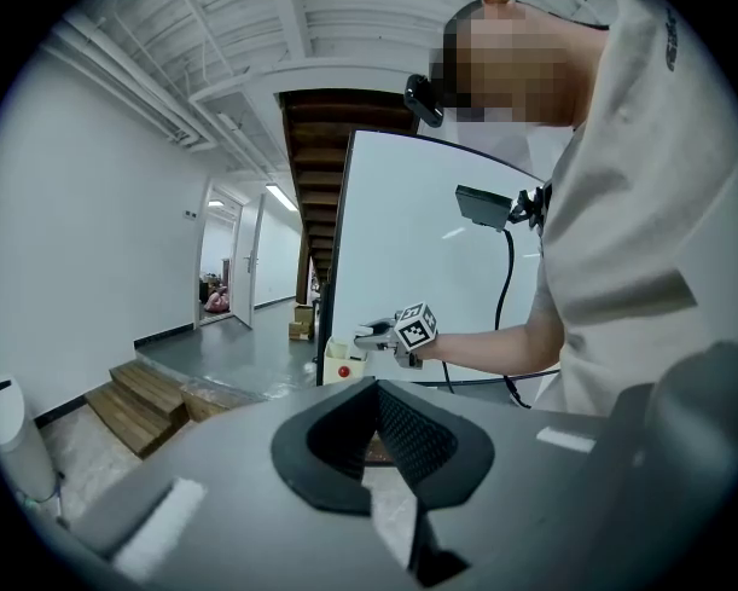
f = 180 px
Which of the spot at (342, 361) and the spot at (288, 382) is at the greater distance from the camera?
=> spot at (288, 382)
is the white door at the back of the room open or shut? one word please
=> open
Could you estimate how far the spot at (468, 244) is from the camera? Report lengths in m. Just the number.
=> 0.560
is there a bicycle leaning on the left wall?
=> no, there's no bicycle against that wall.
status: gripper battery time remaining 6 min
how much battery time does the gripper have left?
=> 6 minutes
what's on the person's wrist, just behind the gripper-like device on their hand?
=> a white cube with black square marker patterns is on their wrist.
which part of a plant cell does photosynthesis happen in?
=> the chloroplasts
